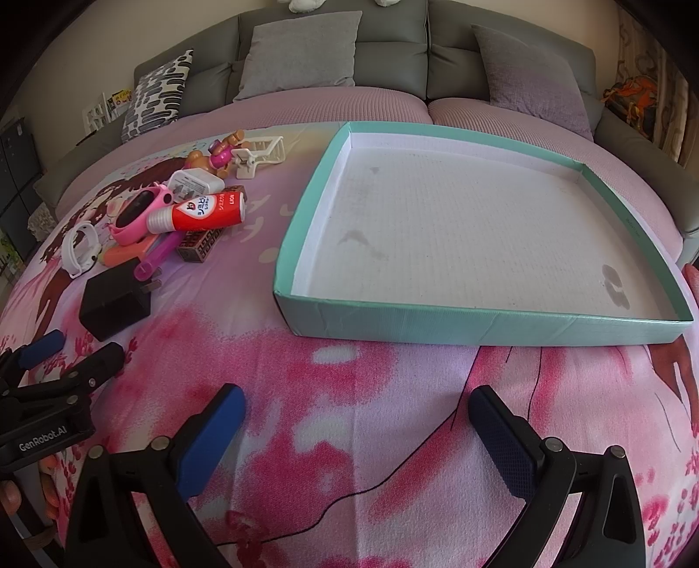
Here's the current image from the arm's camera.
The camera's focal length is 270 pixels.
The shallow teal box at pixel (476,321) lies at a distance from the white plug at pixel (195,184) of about 22cm.
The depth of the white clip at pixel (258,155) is 22cm.
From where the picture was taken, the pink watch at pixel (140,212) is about 16cm away.
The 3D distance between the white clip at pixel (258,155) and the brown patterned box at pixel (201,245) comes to 12cm.
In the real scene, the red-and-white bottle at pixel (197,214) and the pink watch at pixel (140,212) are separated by 7cm, point to point.
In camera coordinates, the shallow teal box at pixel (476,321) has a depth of 10cm.
